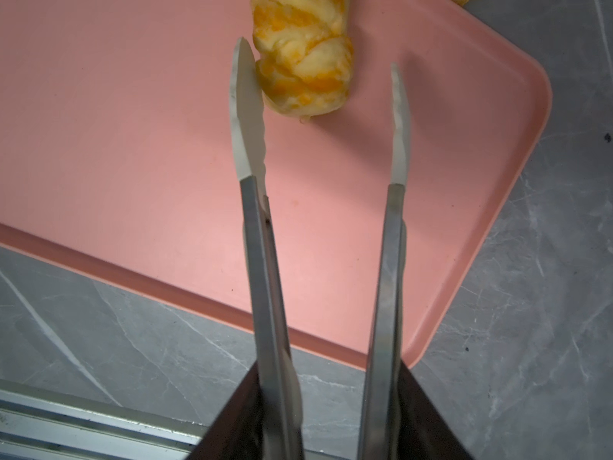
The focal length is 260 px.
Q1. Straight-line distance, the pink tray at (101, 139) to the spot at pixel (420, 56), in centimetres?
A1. ~23.6 cm

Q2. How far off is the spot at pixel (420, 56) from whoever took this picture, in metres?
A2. ~0.181 m

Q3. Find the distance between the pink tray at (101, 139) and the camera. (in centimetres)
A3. ~19.3 cm

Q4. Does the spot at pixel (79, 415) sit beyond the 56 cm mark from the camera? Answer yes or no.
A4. no

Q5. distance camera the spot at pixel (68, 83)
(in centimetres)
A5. ~18.4 cm

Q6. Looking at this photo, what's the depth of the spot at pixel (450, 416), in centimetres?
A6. ~26.6 cm

